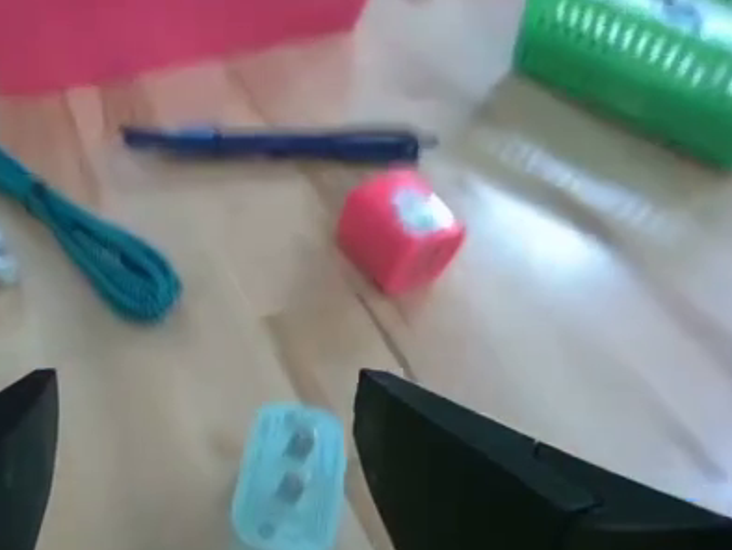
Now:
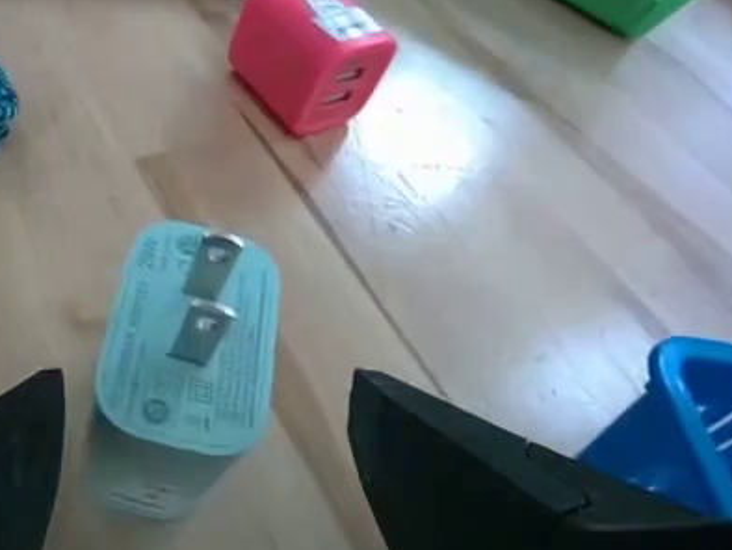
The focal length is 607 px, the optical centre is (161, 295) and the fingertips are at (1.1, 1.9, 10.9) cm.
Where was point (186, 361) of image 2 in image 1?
[284, 500]
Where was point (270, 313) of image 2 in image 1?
[340, 468]
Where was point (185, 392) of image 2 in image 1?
[284, 519]
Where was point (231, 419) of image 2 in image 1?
[311, 538]
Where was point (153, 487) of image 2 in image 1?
out of view
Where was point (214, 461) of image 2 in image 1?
out of view
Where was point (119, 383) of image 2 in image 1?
[245, 512]
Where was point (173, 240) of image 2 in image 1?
[280, 419]
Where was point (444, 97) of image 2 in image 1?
[522, 248]
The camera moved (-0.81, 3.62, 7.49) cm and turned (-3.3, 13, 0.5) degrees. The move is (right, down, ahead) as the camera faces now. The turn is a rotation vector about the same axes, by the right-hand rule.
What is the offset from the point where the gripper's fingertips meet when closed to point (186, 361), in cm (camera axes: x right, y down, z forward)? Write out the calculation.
Same point in image 1: (284, 500)
Lens distortion: small
Corrected for the turn = (284, 500) rotated by (3.3, -13, -0.5) degrees = (145, 458)
Parallax in y = 458 - 361 = 97 px
Pixels from centre = 458 - 295 = 163 px
Depth = (focal length * move down - pixels from centre * move ahead) / parallax = (607 * 3.62 - 163 * 7.49) / 97 = (2197.34 - 1220.87) / 97 = 976.47 / 97 = 10.1 cm
Right of the camera = (x - centre x) * depth / focal length = (186 - 161) * 10.1 / 607 = 0.4 cm
Down from the camera = (y - centre y) * depth / focal length = (361 - 295) * 10.1 / 607 = 1.1 cm
Offset = (right, down, depth) - fingertips = (0.4, 1.1, 10.1) - (1.1, 1.9, 10.9) = (-0.7, -0.8, -0.8) cm
Between the fingers? yes
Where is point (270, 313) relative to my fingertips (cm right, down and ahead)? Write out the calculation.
Same point in image 1: (340, 468)
Lens distortion: small
Corrected for the turn = (340, 468) rotated by (3.3, -13, -0.5) degrees = (197, 424)
Parallax in y = 424 - 313 = 111 px
Pixels from centre = 424 - 295 = 129 px
Depth = (focal length * move down - pixels from centre * move ahead) / parallax = (607 * 3.62 - 129 * 7.49) / 111 = (2197.34 - 966.21) / 111 = 1231.13 / 111 = 11.1 cm
Right of the camera = (x - centre x) * depth / focal length = (270 - 161) * 11.1 / 607 = 2.0 cm
Down from the camera = (y - centre y) * depth / focal length = (313 - 295) * 11.1 / 607 = 0.3 cm
Offset = (right, down, depth) - fingertips = (2.0, 0.3, 11.1) - (1.1, 1.9, 10.9) = (0.9, -1.6, 0.2) cm
Between the fingers? maybe
